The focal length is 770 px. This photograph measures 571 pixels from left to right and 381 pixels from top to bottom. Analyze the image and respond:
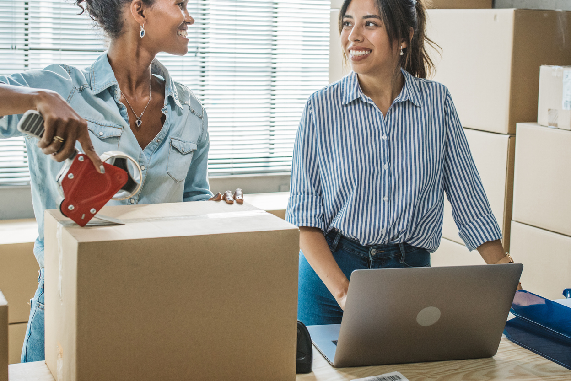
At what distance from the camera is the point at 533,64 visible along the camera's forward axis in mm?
2825

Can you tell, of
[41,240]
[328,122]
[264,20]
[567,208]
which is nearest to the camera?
[41,240]

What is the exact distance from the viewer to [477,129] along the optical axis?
3016 millimetres

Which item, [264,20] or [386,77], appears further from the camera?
[264,20]

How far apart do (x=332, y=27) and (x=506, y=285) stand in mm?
2565

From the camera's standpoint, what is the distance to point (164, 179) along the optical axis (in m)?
1.76

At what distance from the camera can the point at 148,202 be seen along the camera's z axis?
5.76 ft

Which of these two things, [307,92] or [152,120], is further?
[307,92]

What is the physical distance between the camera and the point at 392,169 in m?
2.03

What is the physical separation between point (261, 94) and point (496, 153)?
5.43ft

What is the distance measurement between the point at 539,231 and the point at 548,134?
1.12 feet

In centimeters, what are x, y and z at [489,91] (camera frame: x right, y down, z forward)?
(78, -38, 291)

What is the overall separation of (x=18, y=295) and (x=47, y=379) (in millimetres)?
1835

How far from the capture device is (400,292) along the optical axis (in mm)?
1424

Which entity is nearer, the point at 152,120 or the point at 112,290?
the point at 112,290

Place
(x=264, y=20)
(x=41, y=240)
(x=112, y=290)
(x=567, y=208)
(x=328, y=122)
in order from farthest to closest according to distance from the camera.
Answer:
1. (x=264, y=20)
2. (x=567, y=208)
3. (x=328, y=122)
4. (x=41, y=240)
5. (x=112, y=290)

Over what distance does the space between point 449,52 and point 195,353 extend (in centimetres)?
214

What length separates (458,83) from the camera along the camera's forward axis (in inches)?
120

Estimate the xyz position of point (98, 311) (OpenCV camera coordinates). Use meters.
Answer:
(-0.29, 0.19, 1.20)

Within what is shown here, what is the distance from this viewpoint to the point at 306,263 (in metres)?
2.10

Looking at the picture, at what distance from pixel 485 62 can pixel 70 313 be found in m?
2.13

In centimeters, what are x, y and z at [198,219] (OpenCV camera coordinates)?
(-15, 5, 135)

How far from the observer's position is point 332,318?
81.1 inches
